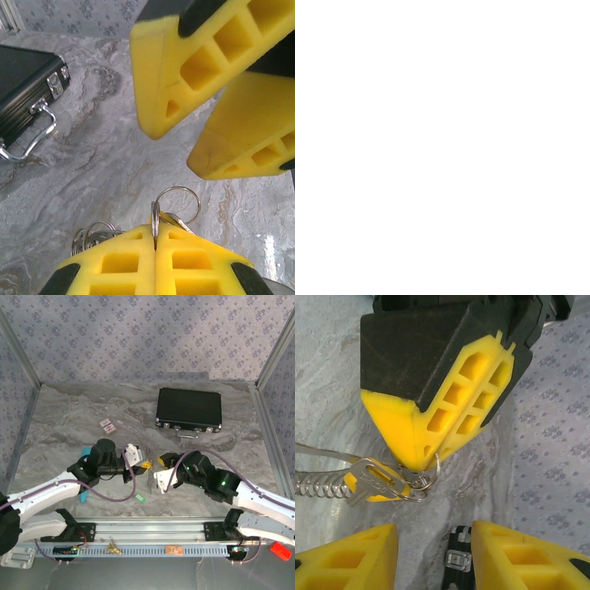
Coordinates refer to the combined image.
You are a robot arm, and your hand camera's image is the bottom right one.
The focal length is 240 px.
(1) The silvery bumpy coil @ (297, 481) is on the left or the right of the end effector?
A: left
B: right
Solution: A
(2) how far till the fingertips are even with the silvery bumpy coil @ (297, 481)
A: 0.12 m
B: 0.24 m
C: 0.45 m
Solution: A
